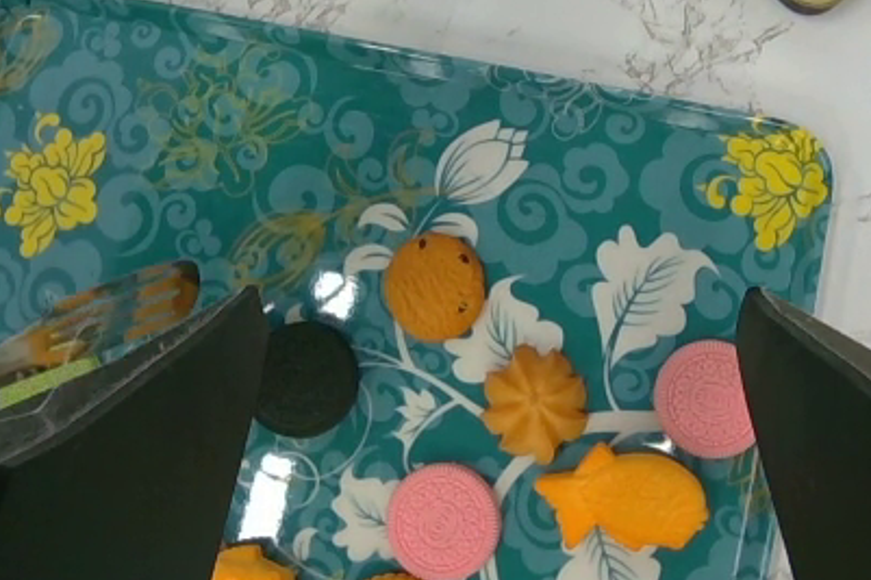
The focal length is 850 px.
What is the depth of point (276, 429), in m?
0.332
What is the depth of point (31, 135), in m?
0.379
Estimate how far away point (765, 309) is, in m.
0.137
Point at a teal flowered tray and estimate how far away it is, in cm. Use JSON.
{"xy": [122, 135], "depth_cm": 37.4}
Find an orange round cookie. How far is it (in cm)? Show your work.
Position in the image: (435, 276)
Edge pixels: (399, 323), (473, 249)
Apparent size = sqrt((473 - 399)**2 + (323 - 249)**2) = 105 px
Actual size ~ 4.2 cm
Distance = focal length * actual size / apparent size = 850 * 4.2 / 105 = 34.0 cm
